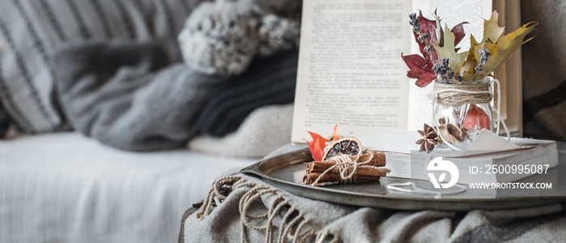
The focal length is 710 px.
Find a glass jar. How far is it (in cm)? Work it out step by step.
Location: (462, 111)
Edges: (446, 144), (479, 80)
Size in the image = √((479 - 446)² + (144 - 80)²) = 72 px
Physical size ≈ 7.2 cm
Distance = focal length × physical size / size in the image = 710 × 7.2 / 72 = 71.0 cm
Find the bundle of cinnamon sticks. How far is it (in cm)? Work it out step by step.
Location: (359, 174)
Edges: (305, 174), (384, 165)
Size in the image = √((384 - 305)² + (174 - 165)²) = 80 px
Physical size ≈ 7.9 cm
Distance = focal length × physical size / size in the image = 710 × 7.9 / 80 = 70.1 cm
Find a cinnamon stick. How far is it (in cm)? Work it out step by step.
Location: (338, 178)
Edges: (302, 178), (389, 171)
Size in the image = √((389 - 302)² + (178 - 171)²) = 87 px
Physical size ≈ 8.4 cm
Distance = focal length × physical size / size in the image = 710 × 8.4 / 87 = 68.6 cm
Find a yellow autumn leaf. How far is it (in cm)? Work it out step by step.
Location: (474, 51)
Edges: (462, 77), (498, 13)
Size in the image = √((498 - 462)² + (77 - 13)²) = 73 px
Physical size ≈ 7.2 cm
Distance = focal length × physical size / size in the image = 710 × 7.2 / 73 = 70.0 cm
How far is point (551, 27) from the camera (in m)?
0.90
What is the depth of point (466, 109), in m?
0.71
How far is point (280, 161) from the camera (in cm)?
79.9
